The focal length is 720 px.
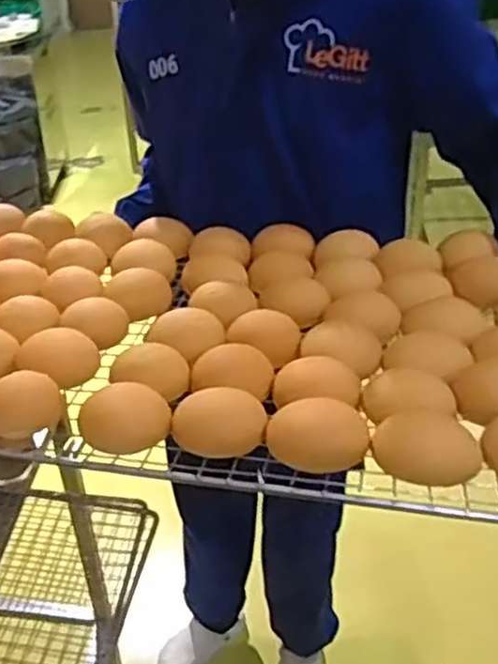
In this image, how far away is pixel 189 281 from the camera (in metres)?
0.89

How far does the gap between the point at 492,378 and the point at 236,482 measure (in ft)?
0.90

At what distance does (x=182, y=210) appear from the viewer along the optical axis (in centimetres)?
110.4

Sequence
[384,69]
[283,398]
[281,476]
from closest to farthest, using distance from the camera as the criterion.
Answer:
[281,476] → [283,398] → [384,69]

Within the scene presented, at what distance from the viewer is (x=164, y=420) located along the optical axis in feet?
2.02

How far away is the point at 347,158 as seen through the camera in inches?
39.48

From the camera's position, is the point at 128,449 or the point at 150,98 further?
the point at 150,98

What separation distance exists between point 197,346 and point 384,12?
452 mm

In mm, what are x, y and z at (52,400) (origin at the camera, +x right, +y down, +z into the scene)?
(-184, 64, 648)

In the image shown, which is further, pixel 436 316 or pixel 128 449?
pixel 436 316

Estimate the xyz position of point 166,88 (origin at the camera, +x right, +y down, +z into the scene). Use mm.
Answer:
(-120, -327, 1043)

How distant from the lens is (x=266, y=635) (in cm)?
161.6

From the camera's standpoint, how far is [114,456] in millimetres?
605

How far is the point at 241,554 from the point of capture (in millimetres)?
1578

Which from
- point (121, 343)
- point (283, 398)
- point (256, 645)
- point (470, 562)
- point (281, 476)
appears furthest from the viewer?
point (470, 562)

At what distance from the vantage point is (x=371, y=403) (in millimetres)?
651

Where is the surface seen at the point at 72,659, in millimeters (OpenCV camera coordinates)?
(-187, 350, 711)

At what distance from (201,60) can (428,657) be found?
132.7cm

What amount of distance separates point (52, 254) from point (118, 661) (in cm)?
108.3

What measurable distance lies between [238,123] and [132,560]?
0.57 m

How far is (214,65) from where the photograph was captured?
3.207ft

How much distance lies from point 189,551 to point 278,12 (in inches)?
43.08

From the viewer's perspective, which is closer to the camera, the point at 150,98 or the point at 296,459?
the point at 296,459
